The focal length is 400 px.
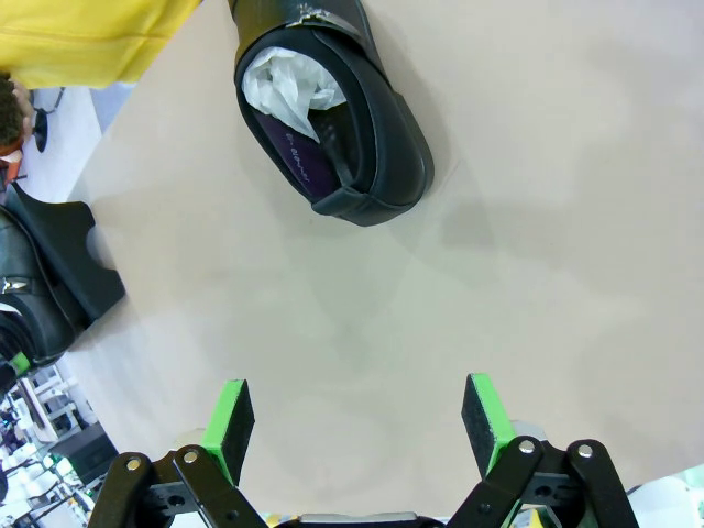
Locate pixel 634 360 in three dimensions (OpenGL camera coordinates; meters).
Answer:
(0.207, -0.065, -0.238)

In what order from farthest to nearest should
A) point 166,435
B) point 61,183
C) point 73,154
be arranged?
point 61,183 > point 73,154 > point 166,435

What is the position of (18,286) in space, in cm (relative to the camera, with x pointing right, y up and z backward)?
(-45.4, -2.0, -40.7)

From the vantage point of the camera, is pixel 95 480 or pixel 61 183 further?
pixel 61 183

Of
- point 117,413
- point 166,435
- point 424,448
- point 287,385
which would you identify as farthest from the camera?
point 117,413

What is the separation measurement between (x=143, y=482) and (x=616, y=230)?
10.98 inches

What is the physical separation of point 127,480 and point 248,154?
12.16 inches

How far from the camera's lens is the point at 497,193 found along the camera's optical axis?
0.255m

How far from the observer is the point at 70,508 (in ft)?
7.572

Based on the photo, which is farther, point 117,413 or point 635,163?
point 117,413

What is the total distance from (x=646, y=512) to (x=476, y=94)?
0.508m

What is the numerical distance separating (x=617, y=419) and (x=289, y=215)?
32.5 cm

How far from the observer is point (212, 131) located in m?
0.354

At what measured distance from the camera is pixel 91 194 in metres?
0.495

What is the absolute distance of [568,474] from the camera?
3.21 inches

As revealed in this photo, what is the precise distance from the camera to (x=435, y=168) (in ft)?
0.889

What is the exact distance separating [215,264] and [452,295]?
0.246m

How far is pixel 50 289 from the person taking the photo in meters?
0.440

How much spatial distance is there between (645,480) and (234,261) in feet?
1.468

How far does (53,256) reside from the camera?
442 mm

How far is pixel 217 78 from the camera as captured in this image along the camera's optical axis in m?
0.334

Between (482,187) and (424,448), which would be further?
(424,448)

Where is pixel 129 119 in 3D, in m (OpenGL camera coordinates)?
(-0.272, 0.186, -0.410)
